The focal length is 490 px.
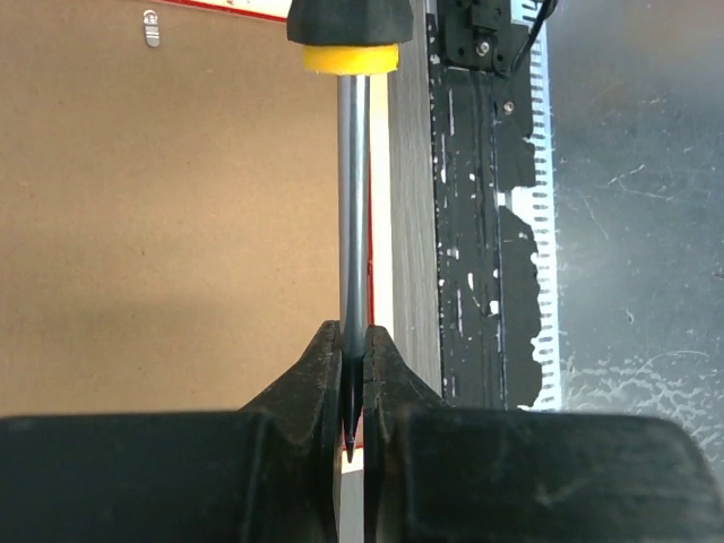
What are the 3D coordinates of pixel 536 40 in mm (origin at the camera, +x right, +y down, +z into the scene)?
(161, -214, 451)

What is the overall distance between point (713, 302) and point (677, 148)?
6.95 inches

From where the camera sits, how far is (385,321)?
36.7 centimetres

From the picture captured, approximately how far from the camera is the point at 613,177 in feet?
1.596

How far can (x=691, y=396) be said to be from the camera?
527mm

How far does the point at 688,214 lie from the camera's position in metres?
0.531

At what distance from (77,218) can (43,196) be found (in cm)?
2.2

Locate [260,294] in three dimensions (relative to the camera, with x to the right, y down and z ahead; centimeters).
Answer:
(-7.0, 1.6, 33.7)

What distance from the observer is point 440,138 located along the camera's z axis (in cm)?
40.8

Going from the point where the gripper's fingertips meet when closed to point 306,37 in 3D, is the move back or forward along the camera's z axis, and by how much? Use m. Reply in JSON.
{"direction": "back", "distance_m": 0.068}

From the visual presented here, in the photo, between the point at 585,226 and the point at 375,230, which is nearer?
the point at 375,230

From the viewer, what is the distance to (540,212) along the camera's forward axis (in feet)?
1.471

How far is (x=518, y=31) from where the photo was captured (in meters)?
0.439

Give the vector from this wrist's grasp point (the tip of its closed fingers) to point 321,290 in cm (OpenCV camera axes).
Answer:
(-2.6, -0.5, 20.7)

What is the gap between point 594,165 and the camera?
0.477 m

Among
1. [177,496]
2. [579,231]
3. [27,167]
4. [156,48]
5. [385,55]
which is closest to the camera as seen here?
[177,496]

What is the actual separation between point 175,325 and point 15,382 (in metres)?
0.093

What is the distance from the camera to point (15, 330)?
0.277 meters

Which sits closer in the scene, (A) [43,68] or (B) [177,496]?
(B) [177,496]

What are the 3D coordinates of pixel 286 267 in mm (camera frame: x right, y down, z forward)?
(-53, -3, 346)

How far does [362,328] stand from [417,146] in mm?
309

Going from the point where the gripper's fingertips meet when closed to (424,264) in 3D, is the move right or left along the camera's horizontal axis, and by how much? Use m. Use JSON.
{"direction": "right", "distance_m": 0.055}

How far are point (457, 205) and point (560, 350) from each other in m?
0.171

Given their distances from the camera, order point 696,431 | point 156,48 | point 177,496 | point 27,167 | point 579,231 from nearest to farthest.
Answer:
point 177,496, point 27,167, point 156,48, point 579,231, point 696,431

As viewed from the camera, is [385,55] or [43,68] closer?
[385,55]

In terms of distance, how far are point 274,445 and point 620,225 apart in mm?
525

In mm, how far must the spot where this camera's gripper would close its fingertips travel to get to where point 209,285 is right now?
199
